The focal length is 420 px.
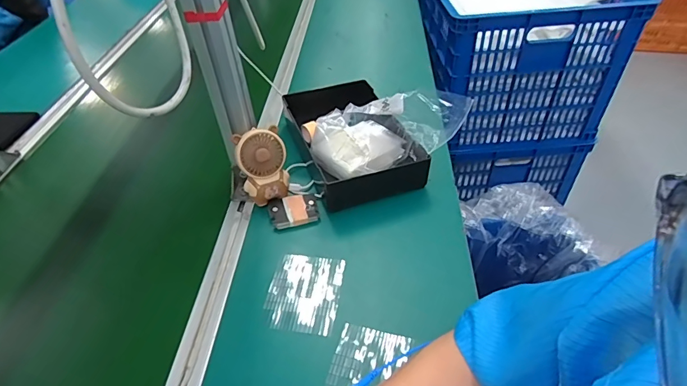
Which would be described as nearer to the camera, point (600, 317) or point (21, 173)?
point (600, 317)

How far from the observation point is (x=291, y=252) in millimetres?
562

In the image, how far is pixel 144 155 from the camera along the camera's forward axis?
698 mm

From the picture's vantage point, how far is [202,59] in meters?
0.520

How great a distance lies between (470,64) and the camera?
3.443 feet

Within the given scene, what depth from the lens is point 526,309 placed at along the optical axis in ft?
1.121

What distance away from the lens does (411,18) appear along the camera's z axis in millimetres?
1177

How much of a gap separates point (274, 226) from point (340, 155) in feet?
0.444

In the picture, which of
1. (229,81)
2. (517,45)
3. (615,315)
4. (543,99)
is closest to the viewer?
(615,315)

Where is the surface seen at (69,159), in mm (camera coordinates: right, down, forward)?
(-452, -56, 696)

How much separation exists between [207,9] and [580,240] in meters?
0.683

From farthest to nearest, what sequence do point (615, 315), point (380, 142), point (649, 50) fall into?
point (649, 50) > point (380, 142) > point (615, 315)

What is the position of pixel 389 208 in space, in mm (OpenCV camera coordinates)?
(66, 22, 613)

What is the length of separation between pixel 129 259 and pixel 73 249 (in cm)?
8.0

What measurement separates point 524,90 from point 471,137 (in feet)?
0.603

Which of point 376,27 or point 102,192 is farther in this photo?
point 376,27

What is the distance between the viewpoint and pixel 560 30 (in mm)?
997

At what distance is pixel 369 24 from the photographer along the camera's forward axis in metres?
1.124

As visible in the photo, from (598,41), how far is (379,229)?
2.757ft

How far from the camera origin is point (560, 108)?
1151 millimetres

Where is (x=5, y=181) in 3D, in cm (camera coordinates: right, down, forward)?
(-56.3, -1.9, 70.1)

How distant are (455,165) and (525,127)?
0.223 m

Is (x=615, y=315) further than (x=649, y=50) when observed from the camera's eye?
No
